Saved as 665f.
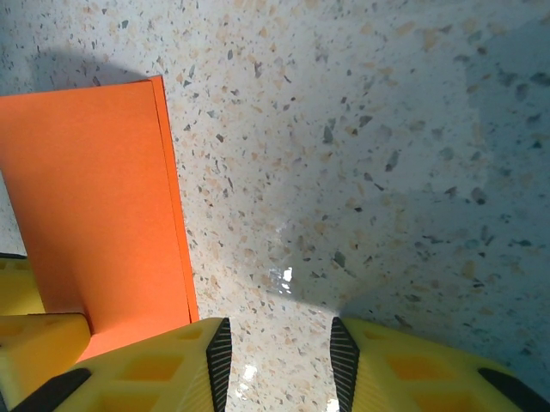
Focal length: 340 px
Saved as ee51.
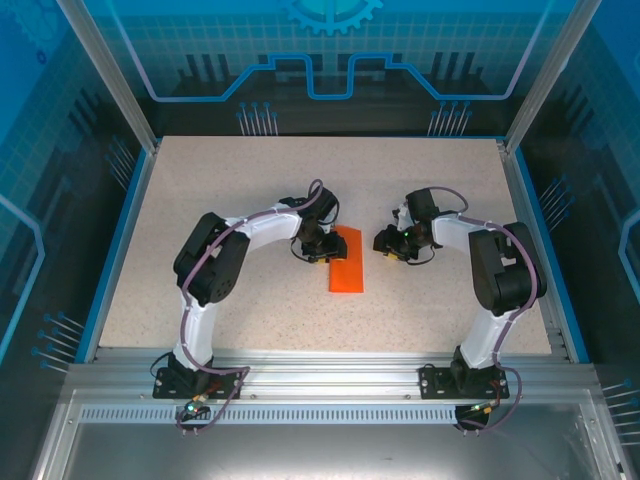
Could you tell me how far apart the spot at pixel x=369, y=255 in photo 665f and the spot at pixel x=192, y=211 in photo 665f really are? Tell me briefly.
62 millimetres or so.
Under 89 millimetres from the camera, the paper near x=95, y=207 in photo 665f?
no
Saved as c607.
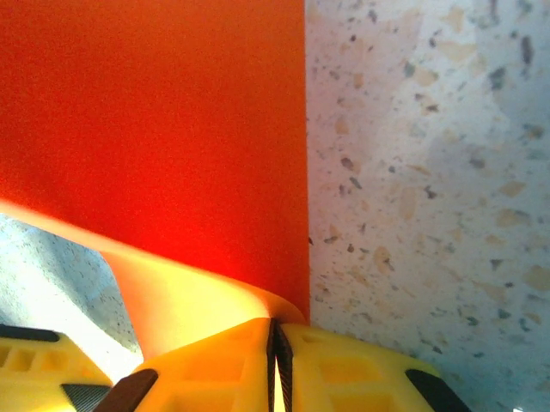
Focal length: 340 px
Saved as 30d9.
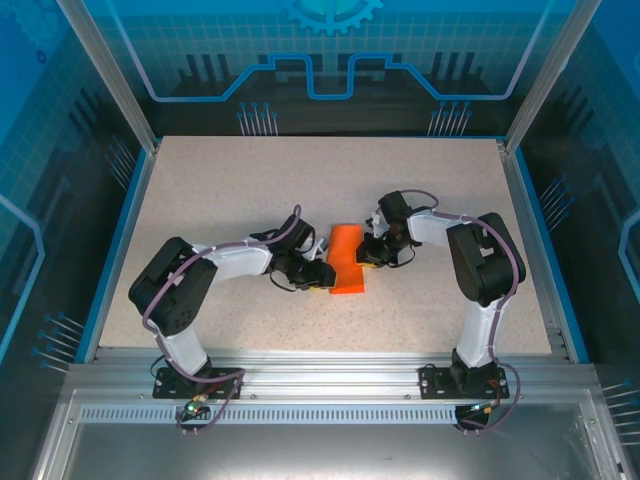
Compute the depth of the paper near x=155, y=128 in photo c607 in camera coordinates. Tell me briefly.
That's 66 millimetres.
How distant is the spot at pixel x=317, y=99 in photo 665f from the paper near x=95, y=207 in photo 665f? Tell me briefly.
Somewhere around 100 millimetres.
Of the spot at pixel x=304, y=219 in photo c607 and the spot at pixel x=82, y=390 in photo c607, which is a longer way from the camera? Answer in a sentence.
My answer is the spot at pixel x=82, y=390 in photo c607.
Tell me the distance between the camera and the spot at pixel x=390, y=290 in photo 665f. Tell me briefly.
It's 81 millimetres away.
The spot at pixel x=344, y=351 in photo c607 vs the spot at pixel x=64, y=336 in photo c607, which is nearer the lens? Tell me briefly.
Going with the spot at pixel x=344, y=351 in photo c607.
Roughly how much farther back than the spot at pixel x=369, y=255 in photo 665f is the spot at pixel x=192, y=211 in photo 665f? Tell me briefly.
Close to 33 millimetres.
